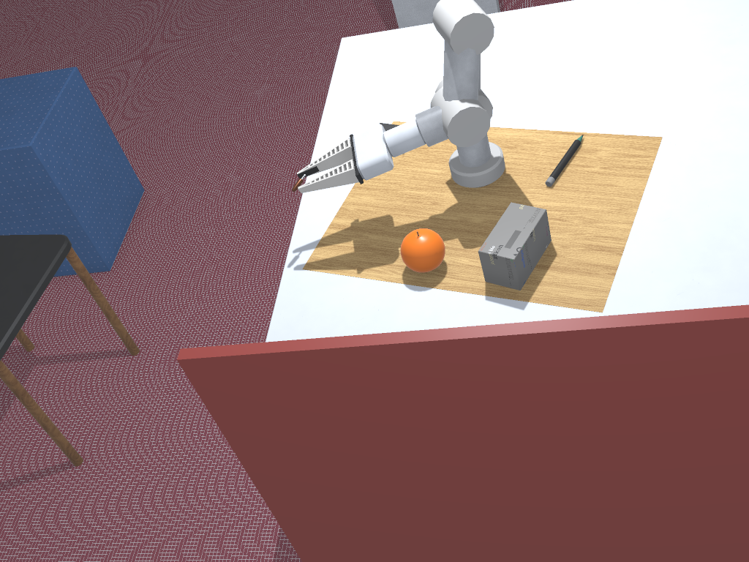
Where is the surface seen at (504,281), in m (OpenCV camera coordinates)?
(0.213, 0.001, 1.536)

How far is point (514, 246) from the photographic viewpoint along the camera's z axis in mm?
1502

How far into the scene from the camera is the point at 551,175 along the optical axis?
168.9 cm

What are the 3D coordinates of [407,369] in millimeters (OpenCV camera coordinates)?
(45, 120, 1260)

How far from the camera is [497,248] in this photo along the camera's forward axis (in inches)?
59.39

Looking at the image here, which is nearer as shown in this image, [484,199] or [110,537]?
[484,199]

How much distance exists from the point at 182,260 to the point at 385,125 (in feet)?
4.336

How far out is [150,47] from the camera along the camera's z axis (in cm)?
408.8

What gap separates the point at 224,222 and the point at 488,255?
1.728 meters

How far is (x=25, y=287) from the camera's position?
234.9cm

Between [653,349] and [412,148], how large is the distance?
0.611 metres

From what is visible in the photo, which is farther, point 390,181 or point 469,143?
point 390,181

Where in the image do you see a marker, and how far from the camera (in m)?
(564, 162), 1.708 m

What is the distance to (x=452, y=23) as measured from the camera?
59.71 inches

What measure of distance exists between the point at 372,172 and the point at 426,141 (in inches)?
4.13

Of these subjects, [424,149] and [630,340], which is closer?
[630,340]

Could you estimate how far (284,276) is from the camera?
1.699 meters

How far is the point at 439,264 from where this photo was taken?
1.598m
